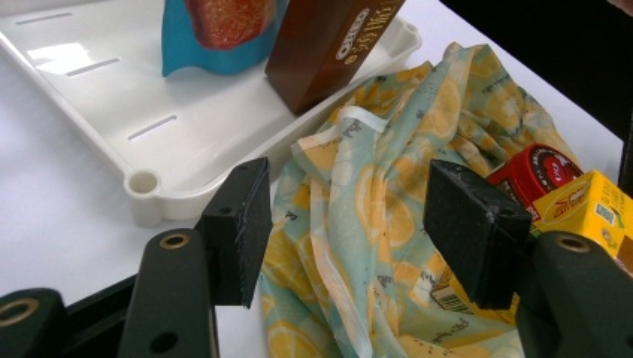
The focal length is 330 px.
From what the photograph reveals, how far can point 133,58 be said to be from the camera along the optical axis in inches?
9.42

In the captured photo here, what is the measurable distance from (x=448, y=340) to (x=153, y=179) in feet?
0.573

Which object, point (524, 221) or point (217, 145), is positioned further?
point (217, 145)

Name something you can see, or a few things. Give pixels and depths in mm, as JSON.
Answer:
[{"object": "yellow carton", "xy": [590, 214], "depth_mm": 154}]

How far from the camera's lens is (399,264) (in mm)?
227

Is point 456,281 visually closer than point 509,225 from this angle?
No

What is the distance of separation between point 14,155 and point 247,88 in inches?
6.01

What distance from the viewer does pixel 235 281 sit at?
75 mm

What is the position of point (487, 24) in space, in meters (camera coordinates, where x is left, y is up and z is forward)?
(-0.402, 0.365, 0.757)

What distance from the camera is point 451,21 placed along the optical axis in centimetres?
48.7

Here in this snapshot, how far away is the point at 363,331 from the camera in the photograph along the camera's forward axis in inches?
4.79

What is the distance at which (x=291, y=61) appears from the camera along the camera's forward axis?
24.0 centimetres

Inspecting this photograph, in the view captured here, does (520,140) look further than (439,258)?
Yes

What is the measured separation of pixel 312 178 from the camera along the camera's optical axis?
0.196 metres

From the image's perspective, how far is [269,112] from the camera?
0.258m

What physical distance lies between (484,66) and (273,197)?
0.201 m

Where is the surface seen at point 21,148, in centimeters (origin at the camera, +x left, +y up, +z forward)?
(16.7, 1.8, 18.3)

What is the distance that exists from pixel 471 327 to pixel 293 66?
20.3 centimetres
